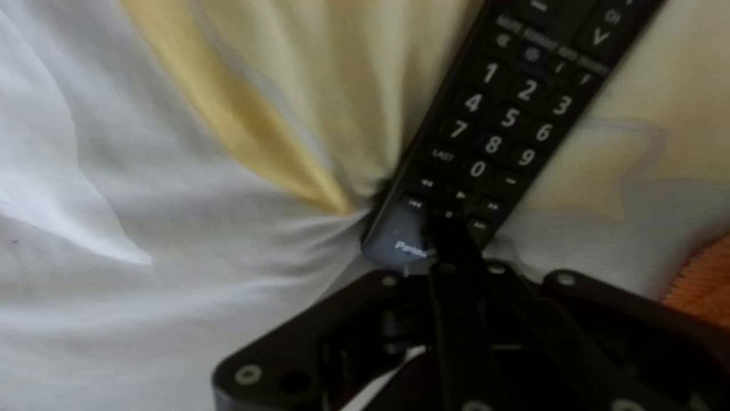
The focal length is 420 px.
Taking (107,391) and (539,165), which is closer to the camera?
(539,165)

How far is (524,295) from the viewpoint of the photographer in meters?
0.109

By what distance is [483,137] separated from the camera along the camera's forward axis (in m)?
0.138

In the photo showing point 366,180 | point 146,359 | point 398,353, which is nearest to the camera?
point 398,353

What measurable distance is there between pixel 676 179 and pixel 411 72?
0.320 ft

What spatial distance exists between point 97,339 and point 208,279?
0.055 m

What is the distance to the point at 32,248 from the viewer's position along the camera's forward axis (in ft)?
0.521

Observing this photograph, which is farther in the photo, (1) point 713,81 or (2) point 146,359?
(2) point 146,359

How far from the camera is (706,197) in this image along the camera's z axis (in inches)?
5.66

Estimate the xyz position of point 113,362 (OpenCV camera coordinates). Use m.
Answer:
(-0.104, 0.063, 0.171)

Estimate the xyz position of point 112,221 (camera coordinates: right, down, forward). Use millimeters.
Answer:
(-94, 5, 154)

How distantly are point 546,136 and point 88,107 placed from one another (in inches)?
6.08

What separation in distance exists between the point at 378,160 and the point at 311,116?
2.7cm

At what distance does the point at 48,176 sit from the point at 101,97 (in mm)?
37

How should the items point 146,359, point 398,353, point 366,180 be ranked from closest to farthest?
1. point 398,353
2. point 366,180
3. point 146,359

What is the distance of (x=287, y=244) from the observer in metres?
0.154

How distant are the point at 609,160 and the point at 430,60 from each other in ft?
0.232

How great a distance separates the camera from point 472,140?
13.9cm

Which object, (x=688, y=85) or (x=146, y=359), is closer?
(x=688, y=85)

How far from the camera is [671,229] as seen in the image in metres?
0.148

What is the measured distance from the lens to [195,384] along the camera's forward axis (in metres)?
0.171

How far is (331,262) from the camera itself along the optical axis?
0.155 m

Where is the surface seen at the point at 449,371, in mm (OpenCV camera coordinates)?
(15, 30, 77)
